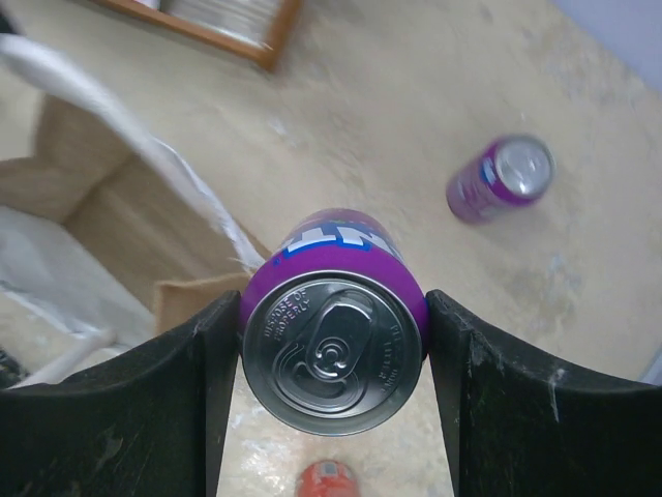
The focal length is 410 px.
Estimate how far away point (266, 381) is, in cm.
12.4
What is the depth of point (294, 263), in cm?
12.3
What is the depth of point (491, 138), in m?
0.467
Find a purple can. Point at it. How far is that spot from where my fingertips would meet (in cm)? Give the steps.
Where the fingertips would meet: at (334, 297), depth: about 15.0 cm
Purple can: at (511, 175), depth: about 34.2 cm
Ahead = object depth - fingertip depth = 34.2 - 15.0 = 19.2 cm
Right of the fingertips: about 14.8 cm
Down from the fingertips: about -8.2 cm
Distance = sqrt(ahead^2 + right^2 + down^2) = sqrt(19.2^2 + 14.8^2 + (-8.2)^2) = 25.6 cm
